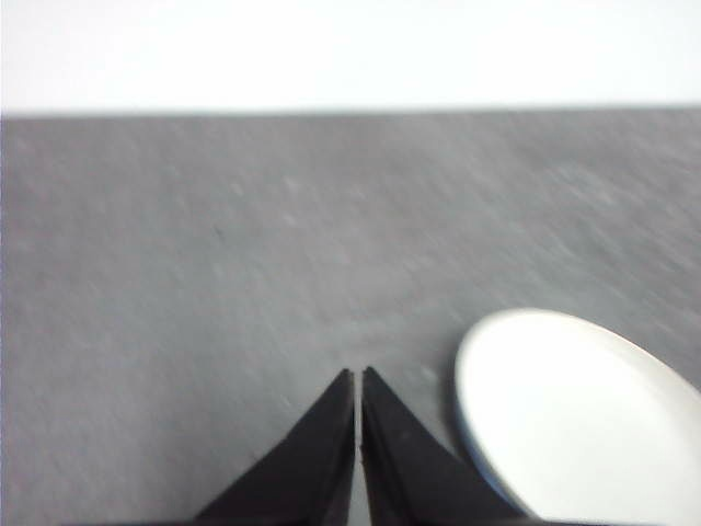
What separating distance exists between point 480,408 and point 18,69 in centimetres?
65.9

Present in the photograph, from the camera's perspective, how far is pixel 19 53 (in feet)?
1.962

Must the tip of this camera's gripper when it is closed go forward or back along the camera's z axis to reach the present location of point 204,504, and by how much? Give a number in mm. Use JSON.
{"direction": "forward", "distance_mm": 183}

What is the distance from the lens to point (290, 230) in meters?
0.531

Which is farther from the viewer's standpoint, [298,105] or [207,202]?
[298,105]

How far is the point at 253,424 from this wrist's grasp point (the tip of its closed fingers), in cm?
25.4

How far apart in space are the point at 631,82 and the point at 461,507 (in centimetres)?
103.8

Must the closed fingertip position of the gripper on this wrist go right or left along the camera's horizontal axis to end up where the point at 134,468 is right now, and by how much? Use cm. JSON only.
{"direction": "left", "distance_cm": 14.4}

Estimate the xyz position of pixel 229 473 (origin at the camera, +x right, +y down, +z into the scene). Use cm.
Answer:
(-8.3, 13.6, 32.2)

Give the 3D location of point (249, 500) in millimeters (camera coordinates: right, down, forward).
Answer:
(-16, 34, 71)

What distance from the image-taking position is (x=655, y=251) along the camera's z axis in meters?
0.584

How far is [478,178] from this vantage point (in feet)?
2.188

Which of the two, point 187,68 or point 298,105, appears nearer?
point 187,68

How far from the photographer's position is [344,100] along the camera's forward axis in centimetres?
76.8

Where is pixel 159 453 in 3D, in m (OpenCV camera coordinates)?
(-0.130, 0.124, 0.328)

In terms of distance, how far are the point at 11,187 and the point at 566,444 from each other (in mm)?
588

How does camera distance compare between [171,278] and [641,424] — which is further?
[171,278]

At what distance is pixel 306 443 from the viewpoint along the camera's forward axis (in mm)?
87

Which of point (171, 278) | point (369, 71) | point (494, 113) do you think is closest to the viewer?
point (171, 278)

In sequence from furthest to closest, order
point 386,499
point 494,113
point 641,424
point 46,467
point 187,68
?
point 494,113 > point 187,68 > point 641,424 > point 46,467 > point 386,499

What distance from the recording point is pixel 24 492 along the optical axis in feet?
0.980

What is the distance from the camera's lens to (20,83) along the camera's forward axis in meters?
0.621

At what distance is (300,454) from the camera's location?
83mm

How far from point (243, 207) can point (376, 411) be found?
0.483 metres

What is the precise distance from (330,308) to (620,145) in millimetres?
613

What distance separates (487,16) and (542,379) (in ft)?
1.888

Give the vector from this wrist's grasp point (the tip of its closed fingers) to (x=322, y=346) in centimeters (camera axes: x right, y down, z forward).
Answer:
(-3.1, 4.0, 29.0)
